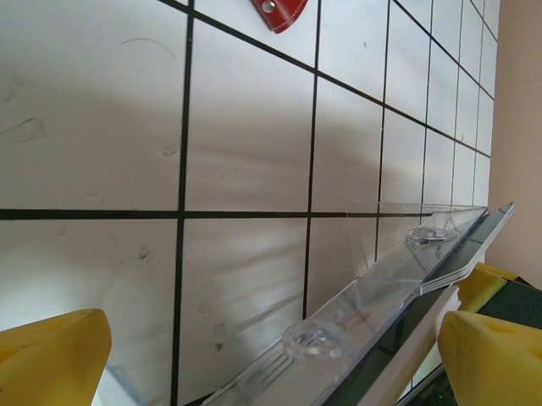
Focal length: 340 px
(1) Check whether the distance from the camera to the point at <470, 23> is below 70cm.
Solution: Yes
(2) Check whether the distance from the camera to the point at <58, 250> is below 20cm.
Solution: Yes
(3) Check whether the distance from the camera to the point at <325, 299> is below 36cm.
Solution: Yes
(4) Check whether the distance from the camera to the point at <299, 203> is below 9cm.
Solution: No
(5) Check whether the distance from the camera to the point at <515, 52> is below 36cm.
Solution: No
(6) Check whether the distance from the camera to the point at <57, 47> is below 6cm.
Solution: No
